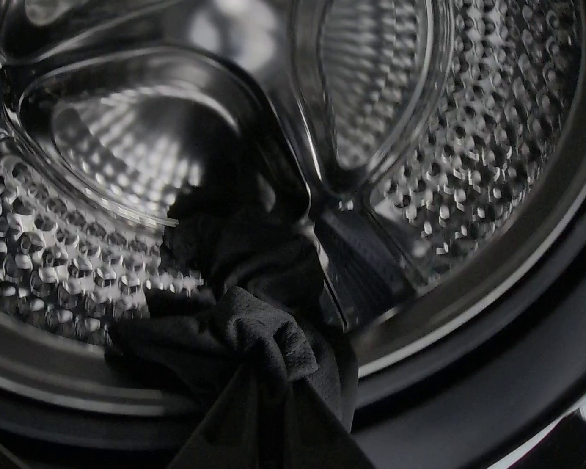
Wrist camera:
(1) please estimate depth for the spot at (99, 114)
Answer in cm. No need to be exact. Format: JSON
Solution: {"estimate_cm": 15}
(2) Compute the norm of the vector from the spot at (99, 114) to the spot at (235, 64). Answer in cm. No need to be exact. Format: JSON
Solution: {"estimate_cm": 14}
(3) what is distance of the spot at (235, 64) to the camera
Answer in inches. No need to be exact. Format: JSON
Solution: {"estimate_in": 6}
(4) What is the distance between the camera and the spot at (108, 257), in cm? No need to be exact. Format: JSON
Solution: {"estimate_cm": 18}
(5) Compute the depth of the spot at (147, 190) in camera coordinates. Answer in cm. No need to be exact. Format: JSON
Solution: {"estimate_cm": 23}
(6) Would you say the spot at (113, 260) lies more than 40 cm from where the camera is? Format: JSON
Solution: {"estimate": false}
